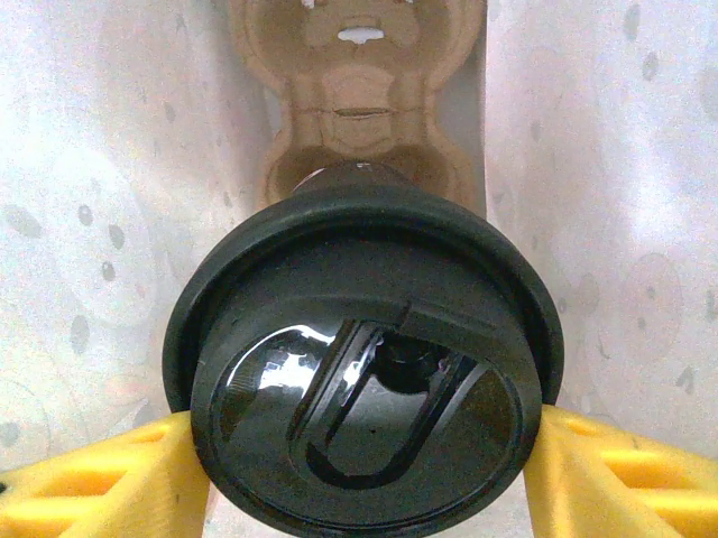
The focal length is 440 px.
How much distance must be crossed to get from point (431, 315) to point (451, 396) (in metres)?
0.02

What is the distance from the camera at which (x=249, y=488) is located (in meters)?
0.09

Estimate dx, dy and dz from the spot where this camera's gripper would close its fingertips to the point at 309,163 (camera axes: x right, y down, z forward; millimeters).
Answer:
(-24, -83, 102)

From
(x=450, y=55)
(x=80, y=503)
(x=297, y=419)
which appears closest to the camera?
(x=80, y=503)

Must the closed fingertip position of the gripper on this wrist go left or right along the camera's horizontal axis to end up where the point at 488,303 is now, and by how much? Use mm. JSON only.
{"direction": "right", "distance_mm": 22}

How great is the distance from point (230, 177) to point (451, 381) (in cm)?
14.8

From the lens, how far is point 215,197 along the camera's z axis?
17.9cm

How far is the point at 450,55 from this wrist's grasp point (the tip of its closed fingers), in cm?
15.1

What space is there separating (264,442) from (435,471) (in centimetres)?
3.4

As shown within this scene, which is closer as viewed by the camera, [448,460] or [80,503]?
[80,503]

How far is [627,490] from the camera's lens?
0.06 meters

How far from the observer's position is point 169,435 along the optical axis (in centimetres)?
8.0

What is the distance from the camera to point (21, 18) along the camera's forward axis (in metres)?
0.09

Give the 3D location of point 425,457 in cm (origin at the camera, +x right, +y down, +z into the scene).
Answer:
(1.3, 3.6, 8.4)

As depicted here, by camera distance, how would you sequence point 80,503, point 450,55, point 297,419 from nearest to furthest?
point 80,503 < point 297,419 < point 450,55

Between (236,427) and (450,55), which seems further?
(450,55)

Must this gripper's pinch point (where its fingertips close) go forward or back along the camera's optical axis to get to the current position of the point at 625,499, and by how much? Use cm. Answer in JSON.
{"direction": "back", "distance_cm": 3.5}

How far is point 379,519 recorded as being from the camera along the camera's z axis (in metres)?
0.09

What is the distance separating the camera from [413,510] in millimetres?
91

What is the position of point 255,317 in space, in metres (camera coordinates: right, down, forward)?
(-0.017, 0.008, 0.073)

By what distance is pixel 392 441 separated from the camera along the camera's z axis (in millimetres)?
82

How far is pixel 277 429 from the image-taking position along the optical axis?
8.1 centimetres

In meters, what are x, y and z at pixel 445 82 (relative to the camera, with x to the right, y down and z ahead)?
(0.035, -0.078, 0.181)

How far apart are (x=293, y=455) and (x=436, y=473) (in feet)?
0.09

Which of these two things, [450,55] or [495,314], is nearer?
[495,314]
